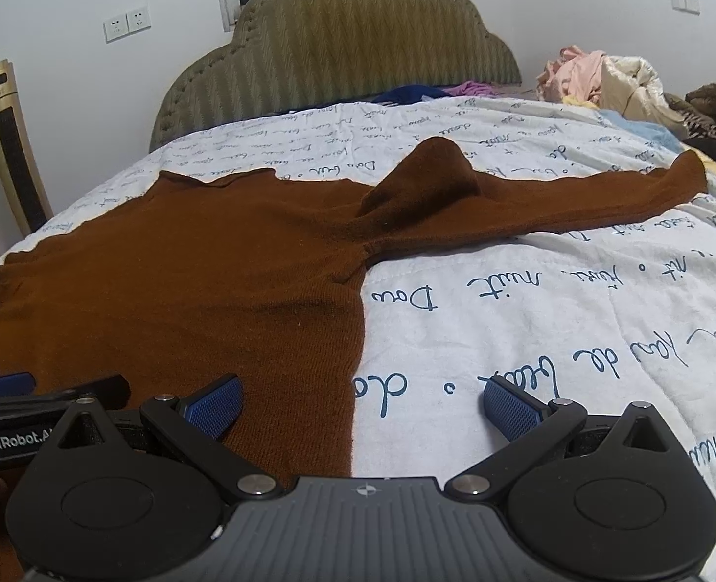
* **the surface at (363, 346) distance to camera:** 17 cm
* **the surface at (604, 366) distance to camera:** 13 cm
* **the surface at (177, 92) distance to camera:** 103 cm
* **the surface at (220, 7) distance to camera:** 98 cm
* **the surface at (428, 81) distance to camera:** 157 cm
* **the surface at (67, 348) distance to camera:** 18 cm
